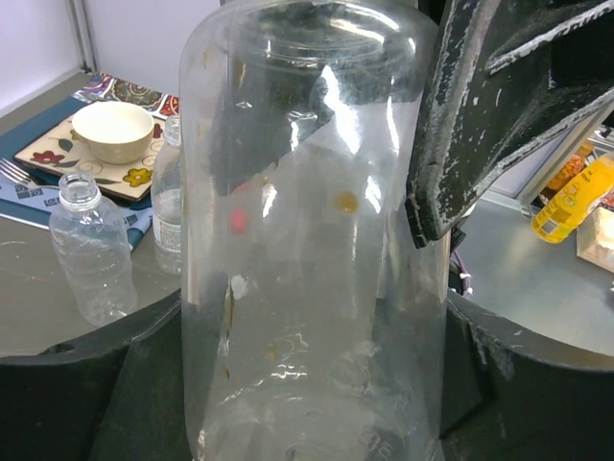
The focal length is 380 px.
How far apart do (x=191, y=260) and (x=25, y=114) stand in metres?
0.777

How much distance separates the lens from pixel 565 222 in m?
0.711

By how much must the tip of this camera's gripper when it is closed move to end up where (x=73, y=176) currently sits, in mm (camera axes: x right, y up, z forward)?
(-209, 67, 174)

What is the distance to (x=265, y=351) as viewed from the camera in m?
0.096

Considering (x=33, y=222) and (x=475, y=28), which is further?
(x=33, y=222)

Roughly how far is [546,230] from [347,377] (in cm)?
78.8

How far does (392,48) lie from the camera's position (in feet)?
0.266

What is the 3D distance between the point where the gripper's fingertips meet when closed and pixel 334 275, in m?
0.065

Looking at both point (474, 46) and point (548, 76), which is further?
point (548, 76)

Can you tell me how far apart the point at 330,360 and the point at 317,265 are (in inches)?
1.09

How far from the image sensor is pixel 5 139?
1.993 feet

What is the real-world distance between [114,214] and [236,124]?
318 millimetres

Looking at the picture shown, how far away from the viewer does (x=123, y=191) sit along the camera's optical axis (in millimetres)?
572

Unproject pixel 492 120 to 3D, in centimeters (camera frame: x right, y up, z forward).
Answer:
(3.9, 2.4, 8.1)

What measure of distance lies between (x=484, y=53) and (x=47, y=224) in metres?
0.606

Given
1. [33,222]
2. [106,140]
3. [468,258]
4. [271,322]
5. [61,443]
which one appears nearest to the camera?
[61,443]

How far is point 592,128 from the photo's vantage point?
27.28 inches

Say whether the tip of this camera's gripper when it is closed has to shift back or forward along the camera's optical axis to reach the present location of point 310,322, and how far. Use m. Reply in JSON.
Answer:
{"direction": "back", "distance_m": 0.056}

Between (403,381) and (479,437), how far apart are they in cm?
2.3

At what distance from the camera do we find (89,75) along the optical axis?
0.801 meters

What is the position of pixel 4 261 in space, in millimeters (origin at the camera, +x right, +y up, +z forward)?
(-392, -39, 472)

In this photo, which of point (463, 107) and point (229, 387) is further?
point (229, 387)

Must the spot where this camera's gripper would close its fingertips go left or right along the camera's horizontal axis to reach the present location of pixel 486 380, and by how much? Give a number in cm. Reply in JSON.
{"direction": "right", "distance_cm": 3.5}

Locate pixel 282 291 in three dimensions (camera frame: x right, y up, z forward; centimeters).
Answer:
(-0.7, -1.5, 9.1)

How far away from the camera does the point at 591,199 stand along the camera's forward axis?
0.669 meters

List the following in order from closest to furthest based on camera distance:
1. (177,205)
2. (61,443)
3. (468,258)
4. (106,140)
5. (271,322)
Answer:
(61,443)
(271,322)
(177,205)
(106,140)
(468,258)

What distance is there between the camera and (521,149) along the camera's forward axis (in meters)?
0.089
